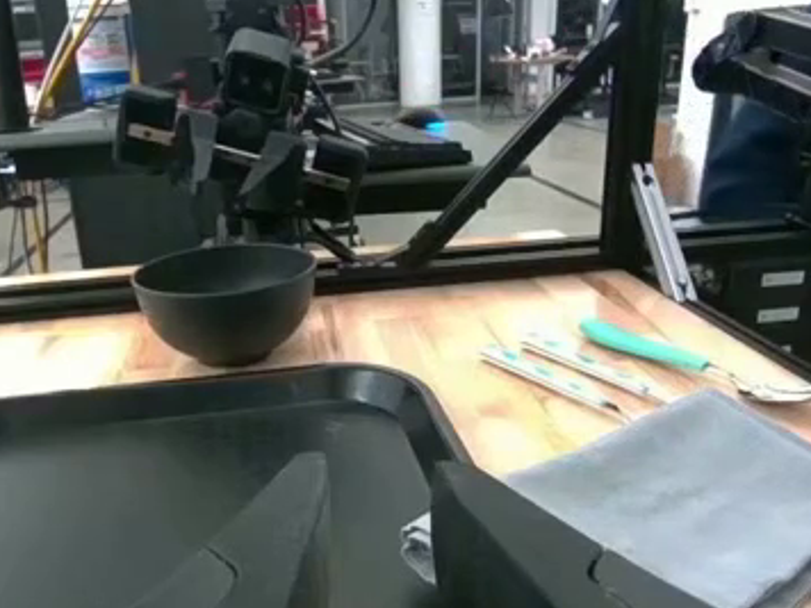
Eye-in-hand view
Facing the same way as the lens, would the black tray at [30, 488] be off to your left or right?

Left.

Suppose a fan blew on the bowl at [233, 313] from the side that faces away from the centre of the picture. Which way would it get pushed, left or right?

Right.

